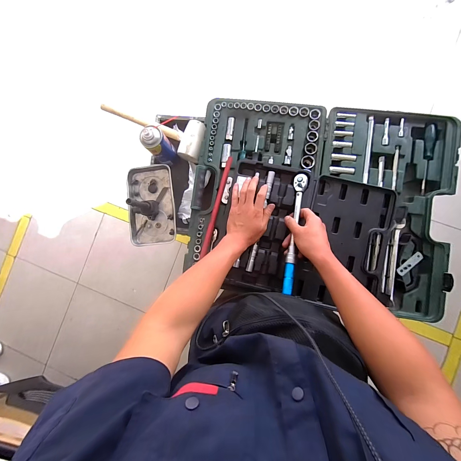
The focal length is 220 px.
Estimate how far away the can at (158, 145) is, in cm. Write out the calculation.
Edges: (143, 127), (172, 163)
True size parallel to the image plane ≈ 13.2 cm
Size in the image = √((172 − 143)² + (163 − 127)²) = 46 px
Distance from the camera = focal length × true size / size in the image = 220 × 13.2 / 46 = 63.1 cm
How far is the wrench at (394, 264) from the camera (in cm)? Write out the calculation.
Edges: (404, 218), (390, 301)
True size parallel to the image plane ≈ 22.3 cm
Size in the image = √((404 − 390)² + (301 − 218)²) = 84 px
Distance from the camera = focal length × true size / size in the image = 220 × 22.3 / 84 = 58.4 cm
